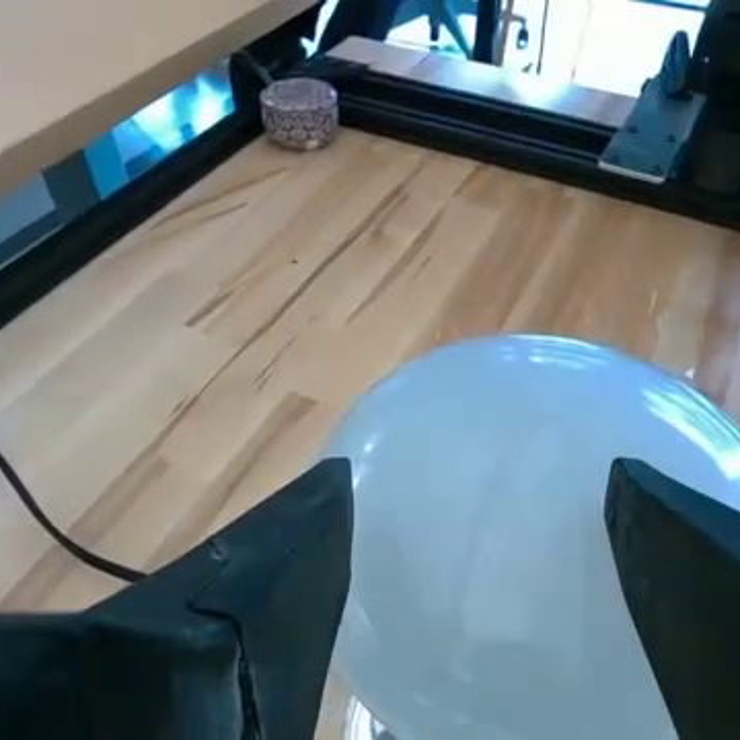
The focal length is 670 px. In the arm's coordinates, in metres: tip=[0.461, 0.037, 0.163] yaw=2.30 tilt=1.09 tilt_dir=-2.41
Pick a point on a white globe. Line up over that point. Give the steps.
White globe: pixel (471, 656)
Where the gripper would land: (457, 552)
Offset right in the picture ~ 0.002 m
Offset up in the picture ~ -0.017 m
Picture right, in the arm's axes = (cos(yaw), sin(yaw)) = (cos(2.30), sin(2.30)) = (-0.666, 0.746)
Picture up, in the arm's axes = (-sin(yaw), cos(yaw)) = (-0.746, -0.666)
Move = offset right * picture right + offset up * picture up = 0.002 * (-0.666, 0.746) + (-0.017) * (-0.746, -0.666) = (0.011, 0.013) m
Goal = tip + move = (0.461, 0.037) + (0.011, 0.013) = (0.472, 0.050) m
Length of the move = sqrt(0.011**2 + 0.013**2) = 0.017 m
Lined up before moving (within 0.02 m)? 0.017 < 0.02, so yes
